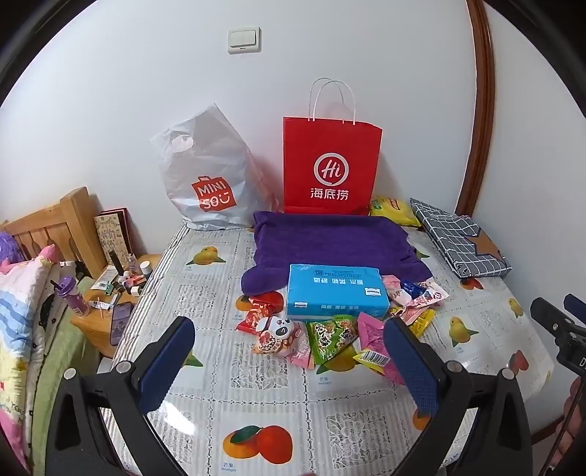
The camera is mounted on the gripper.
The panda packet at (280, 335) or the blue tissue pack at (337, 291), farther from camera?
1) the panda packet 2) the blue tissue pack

2

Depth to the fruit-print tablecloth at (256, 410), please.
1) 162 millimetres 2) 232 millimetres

2

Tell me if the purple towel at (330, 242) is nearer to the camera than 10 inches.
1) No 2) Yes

1

